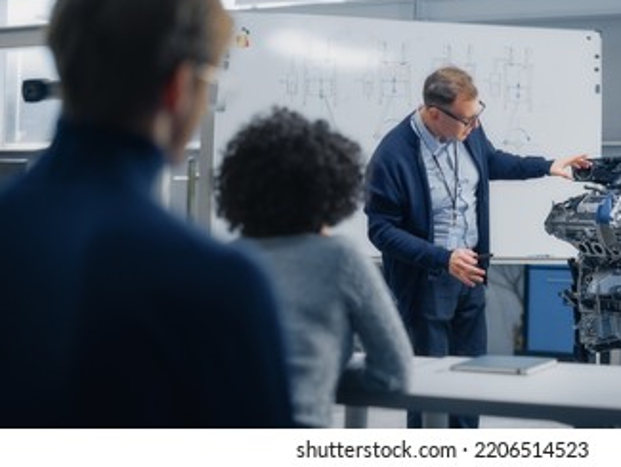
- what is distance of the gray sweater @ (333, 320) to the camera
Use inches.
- 140.4 inches
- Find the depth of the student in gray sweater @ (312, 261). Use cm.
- 354.3 centimetres
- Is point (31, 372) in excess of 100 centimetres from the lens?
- yes
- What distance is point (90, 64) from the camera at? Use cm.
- 262.0 centimetres
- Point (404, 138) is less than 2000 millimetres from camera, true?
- no
